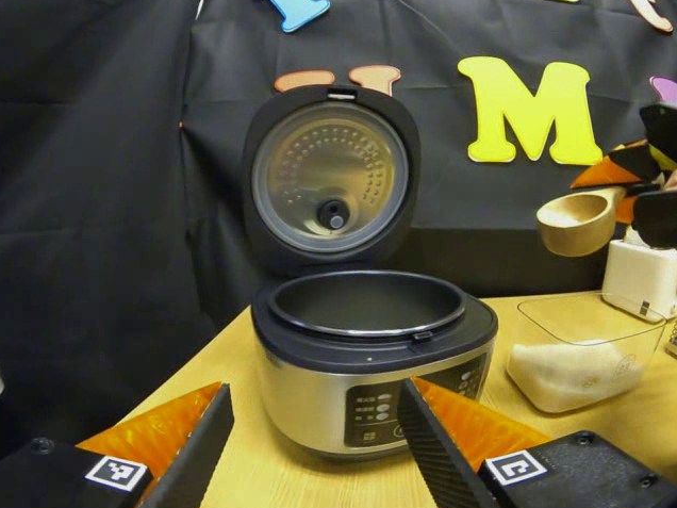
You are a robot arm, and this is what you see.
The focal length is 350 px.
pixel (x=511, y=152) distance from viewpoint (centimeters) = 62
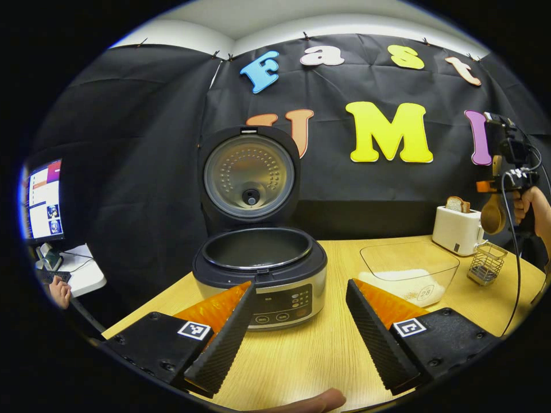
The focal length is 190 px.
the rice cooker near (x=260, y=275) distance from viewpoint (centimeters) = 20
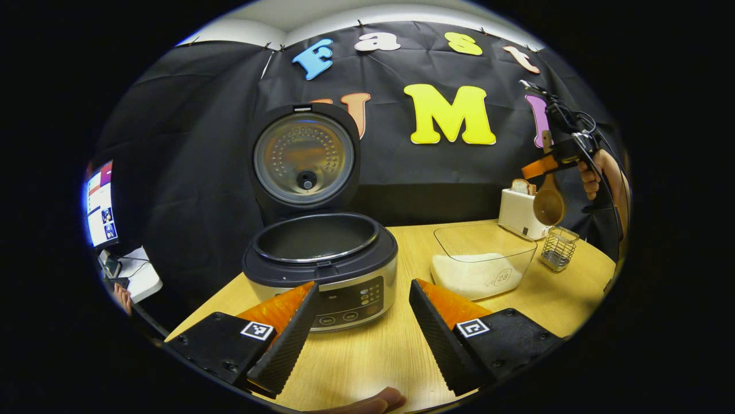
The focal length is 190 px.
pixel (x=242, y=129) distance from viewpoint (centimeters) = 62
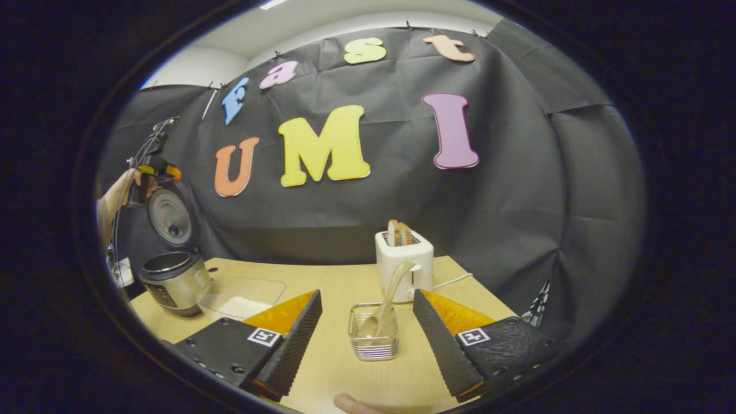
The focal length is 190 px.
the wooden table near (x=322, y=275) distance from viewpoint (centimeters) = 63
